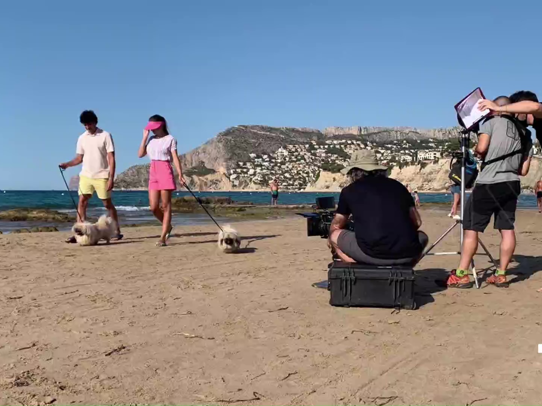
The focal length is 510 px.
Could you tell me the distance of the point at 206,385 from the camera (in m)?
2.76

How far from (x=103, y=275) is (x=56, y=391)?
10.7 feet

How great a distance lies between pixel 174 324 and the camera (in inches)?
153

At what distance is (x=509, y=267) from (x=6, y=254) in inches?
271

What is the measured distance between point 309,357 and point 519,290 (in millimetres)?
2819

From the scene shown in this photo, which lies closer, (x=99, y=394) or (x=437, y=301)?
(x=99, y=394)

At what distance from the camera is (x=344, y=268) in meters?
4.29

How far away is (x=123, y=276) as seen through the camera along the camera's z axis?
5.83 metres

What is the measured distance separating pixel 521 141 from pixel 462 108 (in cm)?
66

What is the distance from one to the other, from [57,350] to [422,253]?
3.14 metres

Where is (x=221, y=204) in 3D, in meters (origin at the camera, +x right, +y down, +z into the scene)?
(-2.99, 0.08, 31.50)

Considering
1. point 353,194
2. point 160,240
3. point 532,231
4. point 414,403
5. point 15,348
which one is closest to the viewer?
point 414,403

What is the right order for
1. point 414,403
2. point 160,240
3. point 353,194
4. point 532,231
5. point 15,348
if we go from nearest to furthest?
point 414,403 → point 15,348 → point 353,194 → point 160,240 → point 532,231

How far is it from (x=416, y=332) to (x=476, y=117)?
2473 mm

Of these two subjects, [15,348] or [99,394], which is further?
[15,348]

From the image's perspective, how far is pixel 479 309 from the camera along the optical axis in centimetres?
419

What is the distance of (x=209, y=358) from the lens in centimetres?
316

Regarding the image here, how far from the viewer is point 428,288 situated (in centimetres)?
511

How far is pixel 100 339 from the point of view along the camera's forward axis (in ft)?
11.7

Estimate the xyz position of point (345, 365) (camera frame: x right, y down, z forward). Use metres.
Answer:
(0.44, 0.96, 3.01)

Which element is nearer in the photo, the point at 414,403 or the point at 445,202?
the point at 414,403

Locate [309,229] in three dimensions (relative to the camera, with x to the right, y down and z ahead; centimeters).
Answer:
(44, 30, 577)

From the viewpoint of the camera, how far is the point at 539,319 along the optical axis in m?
3.84
